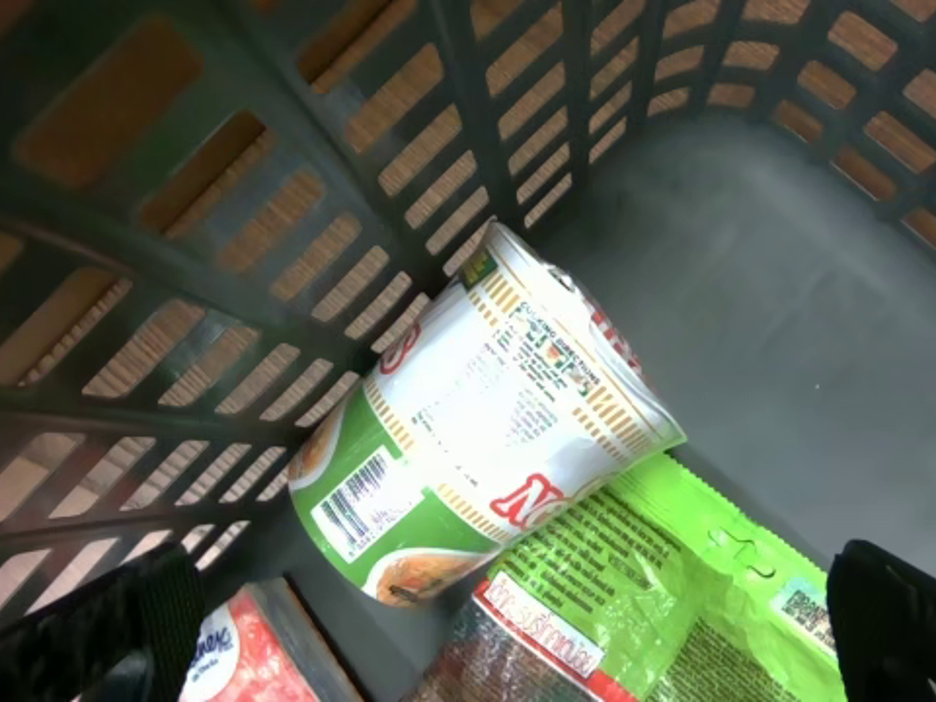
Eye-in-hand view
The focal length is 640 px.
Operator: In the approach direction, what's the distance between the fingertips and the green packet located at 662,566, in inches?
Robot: Approximately 4 in.
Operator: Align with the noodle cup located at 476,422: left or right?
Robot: Easy: left.
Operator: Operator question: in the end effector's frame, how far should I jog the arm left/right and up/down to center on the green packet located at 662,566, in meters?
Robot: It's 0.05 m right and 0.10 m down in the gripper's frame.
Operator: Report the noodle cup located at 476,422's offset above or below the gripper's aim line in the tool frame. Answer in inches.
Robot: The TCP, moving up or down in the gripper's frame to center on the noodle cup located at 476,422, needs to go 1 in down.
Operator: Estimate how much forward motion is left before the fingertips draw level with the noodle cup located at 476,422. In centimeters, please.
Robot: 8 cm more.
